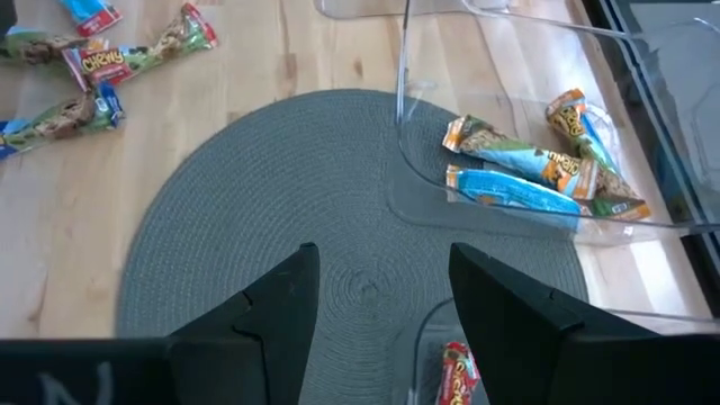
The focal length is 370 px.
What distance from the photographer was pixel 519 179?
302 millimetres

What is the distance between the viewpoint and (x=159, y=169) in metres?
0.310

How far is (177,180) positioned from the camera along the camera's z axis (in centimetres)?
30.7

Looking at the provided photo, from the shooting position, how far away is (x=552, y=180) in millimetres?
315

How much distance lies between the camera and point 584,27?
41.4cm

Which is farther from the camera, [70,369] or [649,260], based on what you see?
[649,260]

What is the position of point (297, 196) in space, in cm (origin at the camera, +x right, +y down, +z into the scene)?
(-5.1, -0.4, 31.2)

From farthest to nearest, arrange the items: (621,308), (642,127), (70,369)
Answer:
(642,127) → (621,308) → (70,369)

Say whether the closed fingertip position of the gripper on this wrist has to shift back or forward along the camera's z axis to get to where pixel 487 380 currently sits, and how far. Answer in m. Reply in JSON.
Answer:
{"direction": "back", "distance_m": 0.025}

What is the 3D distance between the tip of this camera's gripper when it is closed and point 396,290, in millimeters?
192

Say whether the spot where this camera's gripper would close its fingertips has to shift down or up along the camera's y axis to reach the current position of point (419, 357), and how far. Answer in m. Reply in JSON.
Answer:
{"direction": "down", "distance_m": 0.099}

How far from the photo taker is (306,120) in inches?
13.32

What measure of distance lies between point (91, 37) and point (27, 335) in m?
0.267

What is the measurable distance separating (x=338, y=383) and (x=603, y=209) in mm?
265

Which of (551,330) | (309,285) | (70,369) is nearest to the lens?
(70,369)

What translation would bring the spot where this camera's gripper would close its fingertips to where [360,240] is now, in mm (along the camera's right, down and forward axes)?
(-8, 14, 195)

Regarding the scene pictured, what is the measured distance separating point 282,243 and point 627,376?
0.882 ft

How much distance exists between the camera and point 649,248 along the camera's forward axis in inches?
12.91

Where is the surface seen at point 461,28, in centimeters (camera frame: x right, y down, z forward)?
(11.3, -18.7, 39.7)

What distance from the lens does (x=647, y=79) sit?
1.216 feet

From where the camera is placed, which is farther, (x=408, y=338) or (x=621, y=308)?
(x=621, y=308)

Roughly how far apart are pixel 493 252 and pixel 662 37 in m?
0.266

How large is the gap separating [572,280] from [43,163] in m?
0.453

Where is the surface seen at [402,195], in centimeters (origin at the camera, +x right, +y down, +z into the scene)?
(3.9, -0.5, 32.1)

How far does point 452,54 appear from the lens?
0.383 meters

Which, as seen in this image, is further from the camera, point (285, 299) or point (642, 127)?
point (642, 127)

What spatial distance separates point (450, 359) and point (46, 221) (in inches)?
12.80
